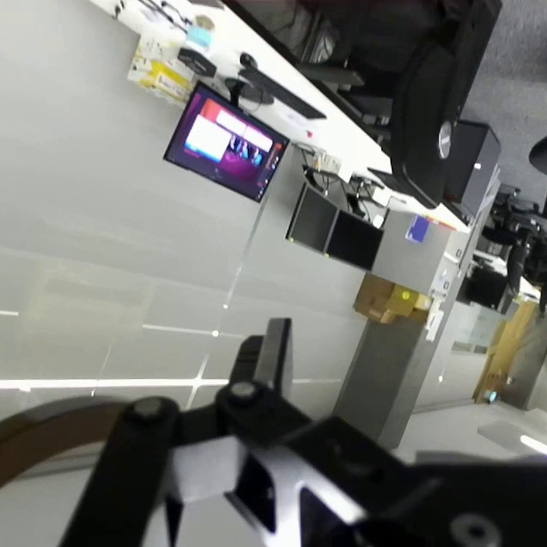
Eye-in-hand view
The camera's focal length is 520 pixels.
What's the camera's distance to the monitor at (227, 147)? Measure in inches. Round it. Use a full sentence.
From the lens, the monitor at (227, 147) is about 95 in away.
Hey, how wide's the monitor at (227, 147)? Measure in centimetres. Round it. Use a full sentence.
The monitor at (227, 147) is roughly 35 cm across.
